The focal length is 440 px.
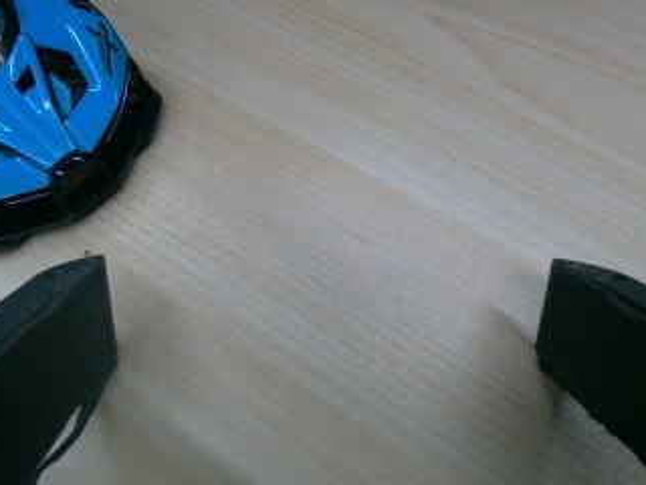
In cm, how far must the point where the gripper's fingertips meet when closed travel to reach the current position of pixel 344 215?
1.8

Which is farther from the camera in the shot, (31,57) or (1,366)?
(31,57)

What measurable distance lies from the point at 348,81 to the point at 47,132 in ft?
0.28

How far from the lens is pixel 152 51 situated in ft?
0.45

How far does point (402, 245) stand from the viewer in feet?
0.38

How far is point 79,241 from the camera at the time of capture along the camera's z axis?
0.355ft

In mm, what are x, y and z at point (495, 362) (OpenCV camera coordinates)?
(39, 28, 104)

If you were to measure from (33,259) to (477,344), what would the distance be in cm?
11.1

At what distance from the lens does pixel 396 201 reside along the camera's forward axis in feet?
0.40

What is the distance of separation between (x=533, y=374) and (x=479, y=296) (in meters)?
0.02

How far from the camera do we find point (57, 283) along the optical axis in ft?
0.22

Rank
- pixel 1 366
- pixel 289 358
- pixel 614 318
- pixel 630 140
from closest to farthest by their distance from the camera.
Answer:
pixel 1 366, pixel 614 318, pixel 289 358, pixel 630 140

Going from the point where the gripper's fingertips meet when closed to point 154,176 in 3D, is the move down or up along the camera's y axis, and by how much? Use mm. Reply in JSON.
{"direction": "up", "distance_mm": 27}

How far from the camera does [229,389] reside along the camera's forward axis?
9.6 cm

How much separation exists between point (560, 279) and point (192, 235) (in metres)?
0.08

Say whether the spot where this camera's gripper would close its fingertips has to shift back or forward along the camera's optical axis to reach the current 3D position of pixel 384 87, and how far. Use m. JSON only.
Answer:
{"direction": "forward", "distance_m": 0.024}

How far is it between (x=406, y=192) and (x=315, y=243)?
29mm

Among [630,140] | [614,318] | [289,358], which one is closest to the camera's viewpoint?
[614,318]

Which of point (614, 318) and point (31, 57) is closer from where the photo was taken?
point (614, 318)

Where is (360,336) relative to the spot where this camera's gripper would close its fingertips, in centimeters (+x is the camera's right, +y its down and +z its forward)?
(0.9, 1.3, -0.9)

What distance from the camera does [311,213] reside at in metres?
0.12

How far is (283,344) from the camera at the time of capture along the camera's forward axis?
0.332 feet

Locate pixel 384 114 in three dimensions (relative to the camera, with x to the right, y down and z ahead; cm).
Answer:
(1.8, -3.8, 13.2)

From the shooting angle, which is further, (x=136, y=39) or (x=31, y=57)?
(x=136, y=39)

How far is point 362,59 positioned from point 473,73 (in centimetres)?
3.5

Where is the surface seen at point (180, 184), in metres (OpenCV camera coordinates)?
(-0.039, -0.016, 0.118)

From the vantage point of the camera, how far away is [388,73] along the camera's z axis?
0.459 ft
